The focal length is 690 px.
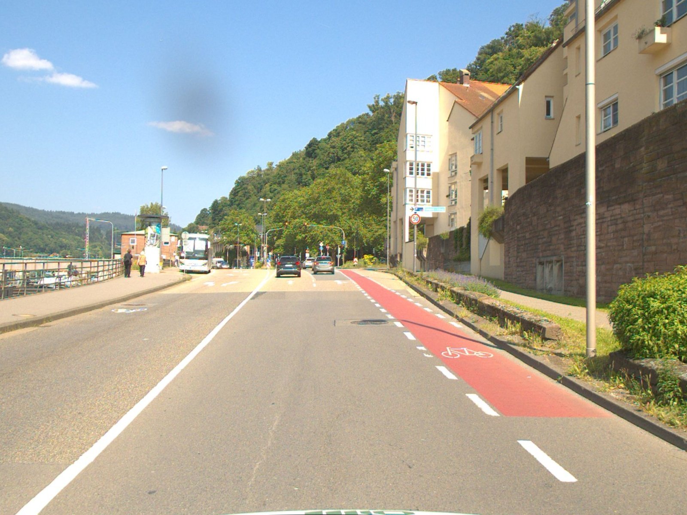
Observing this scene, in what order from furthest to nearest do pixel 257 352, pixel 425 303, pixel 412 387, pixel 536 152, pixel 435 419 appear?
pixel 536 152 → pixel 425 303 → pixel 257 352 → pixel 412 387 → pixel 435 419

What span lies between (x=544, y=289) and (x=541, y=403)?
57.2 feet

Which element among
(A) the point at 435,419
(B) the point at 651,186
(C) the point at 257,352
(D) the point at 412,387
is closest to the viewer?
(A) the point at 435,419

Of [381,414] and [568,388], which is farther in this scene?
[568,388]

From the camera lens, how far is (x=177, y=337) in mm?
12901

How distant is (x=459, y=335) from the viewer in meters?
13.2

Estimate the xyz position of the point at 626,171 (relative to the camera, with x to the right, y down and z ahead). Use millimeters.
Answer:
(6900, -2012, 17129)

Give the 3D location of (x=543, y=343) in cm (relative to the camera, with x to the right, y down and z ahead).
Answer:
(316, 130, 1110)

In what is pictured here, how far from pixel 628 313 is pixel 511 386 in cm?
156

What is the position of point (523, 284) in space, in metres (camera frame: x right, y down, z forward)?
(6.96, 1.01, 27.05)

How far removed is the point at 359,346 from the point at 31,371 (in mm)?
5017

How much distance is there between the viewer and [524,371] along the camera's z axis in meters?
9.40

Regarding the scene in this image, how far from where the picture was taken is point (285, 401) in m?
7.40

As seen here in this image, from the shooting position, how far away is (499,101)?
38.6 metres

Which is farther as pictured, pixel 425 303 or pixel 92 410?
pixel 425 303

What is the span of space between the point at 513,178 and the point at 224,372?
29.8 m

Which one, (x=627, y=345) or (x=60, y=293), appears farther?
(x=60, y=293)

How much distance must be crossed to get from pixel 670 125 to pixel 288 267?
36337 mm

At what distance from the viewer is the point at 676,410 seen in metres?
6.47

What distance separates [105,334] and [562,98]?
1129 inches

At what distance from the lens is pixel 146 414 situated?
673 cm

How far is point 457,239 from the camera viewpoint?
51.9 m

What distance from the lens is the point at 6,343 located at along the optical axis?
1235cm
